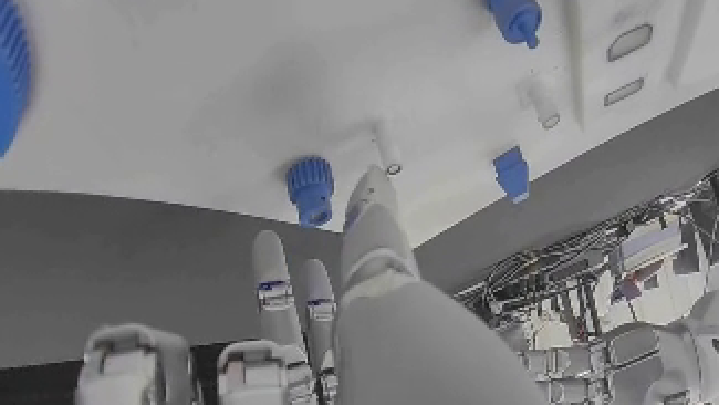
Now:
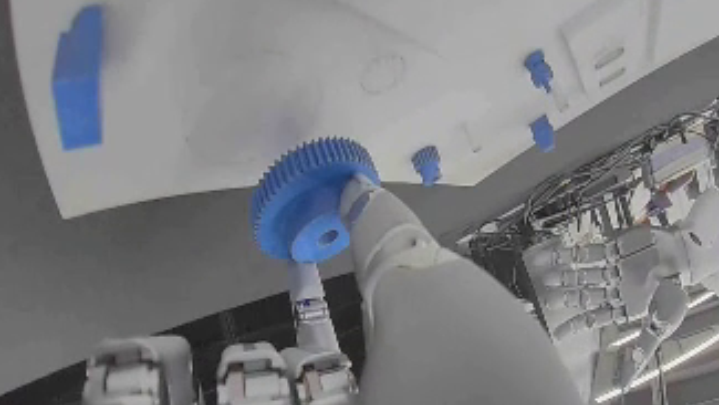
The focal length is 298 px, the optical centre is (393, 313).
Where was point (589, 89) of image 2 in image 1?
[588, 109]
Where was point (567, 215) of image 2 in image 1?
[529, 300]
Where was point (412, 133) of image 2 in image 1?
[272, 119]
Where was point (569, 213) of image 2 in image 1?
[532, 298]
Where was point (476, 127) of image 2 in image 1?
[403, 135]
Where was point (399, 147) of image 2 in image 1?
[253, 145]
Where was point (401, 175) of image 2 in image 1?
[280, 207]
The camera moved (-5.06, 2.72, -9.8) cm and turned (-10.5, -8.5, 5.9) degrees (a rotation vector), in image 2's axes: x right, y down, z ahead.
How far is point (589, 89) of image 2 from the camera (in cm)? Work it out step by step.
Same point in image 1: (588, 109)
Lens distortion: too large to triangulate
Depth ≈ 18.5 cm
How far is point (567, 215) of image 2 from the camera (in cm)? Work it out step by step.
Same point in image 1: (529, 300)
Lens distortion: too large to triangulate
Depth ≈ 66.6 cm
